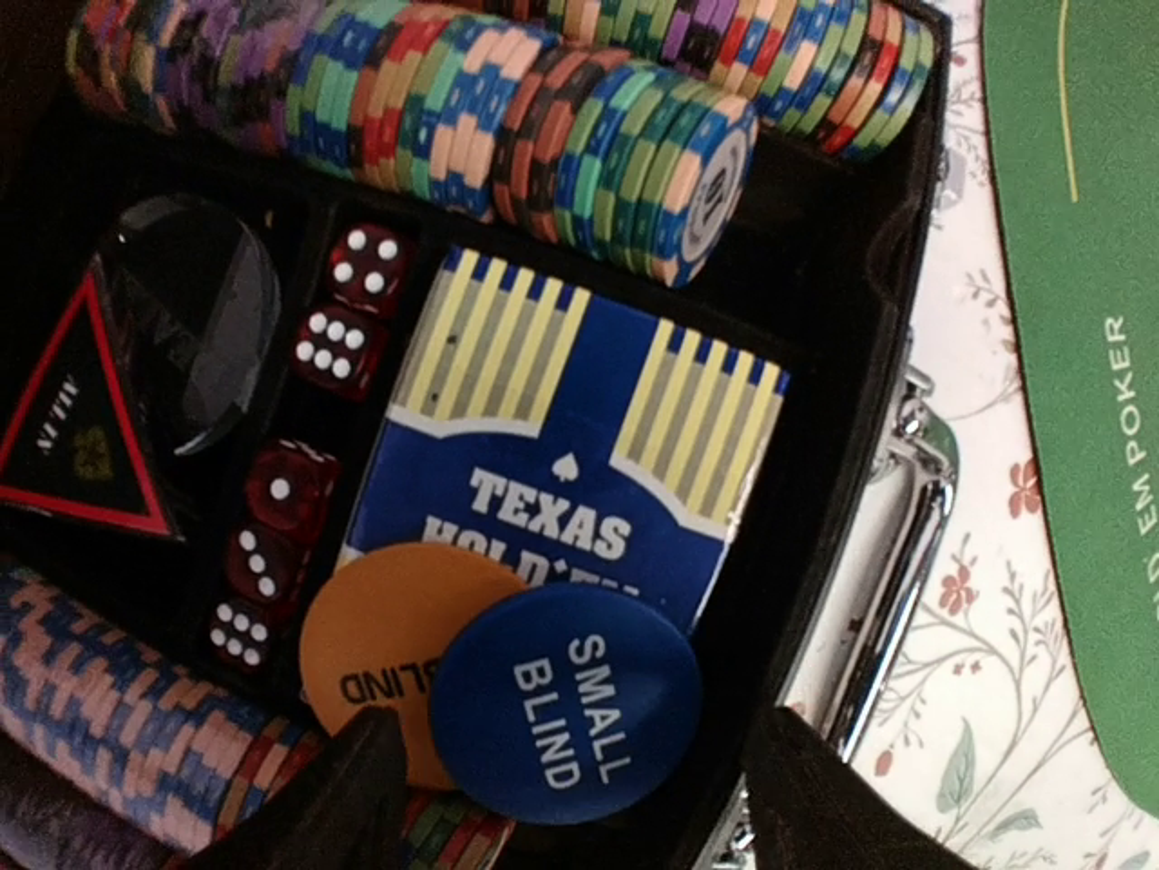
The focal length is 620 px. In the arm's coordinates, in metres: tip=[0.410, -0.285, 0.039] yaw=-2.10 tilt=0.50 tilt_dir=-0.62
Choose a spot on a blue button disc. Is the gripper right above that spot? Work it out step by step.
Blue button disc: pixel (565, 696)
Where the gripper would land: (575, 730)
Gap right in the image ≈ -0.002 m
Gap up in the image ≈ 0.007 m
Image right, in the arm's axes = (cos(yaw), sin(yaw)) = (cos(-2.10), sin(-2.10)) = (-0.505, -0.863)
Image up, in the arm's axes = (-sin(yaw), cos(yaw)) = (0.863, -0.505)
Move = gap right × image right + gap up × image up = -0.002 × (-0.505, -0.863) + 0.007 × (0.863, -0.505) = (0.007, -0.002) m
Goal = tip + move = (0.410, -0.285) + (0.007, -0.002) = (0.417, -0.287) m
Distance to move = √(0.007² + (-0.002)²) = 0.007 m
Lined up (within 0.02 m)? 0.007 < 0.02, so yes
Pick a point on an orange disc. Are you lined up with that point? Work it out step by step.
Orange disc: pixel (388, 615)
Where the gripper would land: (575, 730)
Gap right in the image ≈ -0.032 m
Gap up in the image ≈ 0.019 m
Image right, in the arm's axes = (cos(yaw), sin(yaw)) = (cos(-2.10), sin(-2.10)) = (-0.505, -0.863)
Image up, in the arm's axes = (-sin(yaw), cos(yaw)) = (0.863, -0.505)
Move = gap right × image right + gap up × image up = -0.032 × (-0.505, -0.863) + 0.019 × (0.863, -0.505) = (0.033, 0.018) m
Goal = tip + move = (0.410, -0.285) + (0.033, 0.018) = (0.443, -0.267) m
Distance to move = √(0.033² + 0.018²) = 0.038 m
Lined up (within 0.02 m)? 0.038 ≥ 0.02, so no
